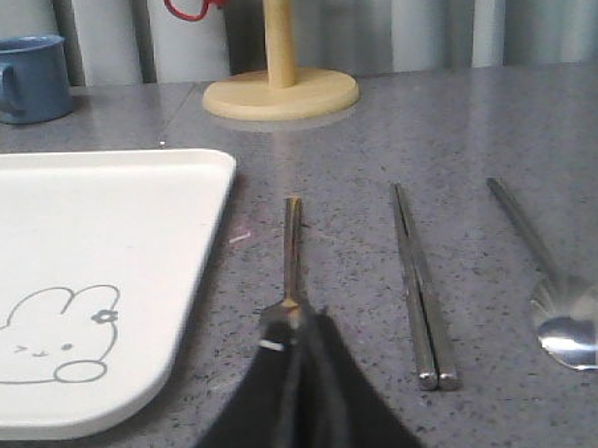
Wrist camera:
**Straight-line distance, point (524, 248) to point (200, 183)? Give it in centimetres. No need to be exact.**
21 centimetres

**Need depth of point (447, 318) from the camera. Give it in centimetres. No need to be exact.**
28 centimetres

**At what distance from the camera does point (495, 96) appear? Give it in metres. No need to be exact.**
0.59 metres

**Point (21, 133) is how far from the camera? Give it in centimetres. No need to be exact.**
56 centimetres

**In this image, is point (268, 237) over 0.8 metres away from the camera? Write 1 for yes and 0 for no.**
0

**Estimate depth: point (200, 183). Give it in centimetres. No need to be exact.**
43 centimetres

